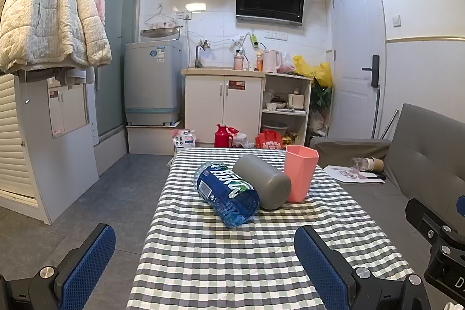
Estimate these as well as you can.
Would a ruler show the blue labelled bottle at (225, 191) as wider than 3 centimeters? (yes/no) yes
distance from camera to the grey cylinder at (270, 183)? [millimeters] 345 millimeters
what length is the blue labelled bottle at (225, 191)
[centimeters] 11.9 centimeters
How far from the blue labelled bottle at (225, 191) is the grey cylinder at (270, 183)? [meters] 0.084 meters
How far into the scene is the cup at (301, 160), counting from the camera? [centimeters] 35.2 centimeters
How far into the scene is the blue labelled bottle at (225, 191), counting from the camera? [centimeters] 31.3 centimeters
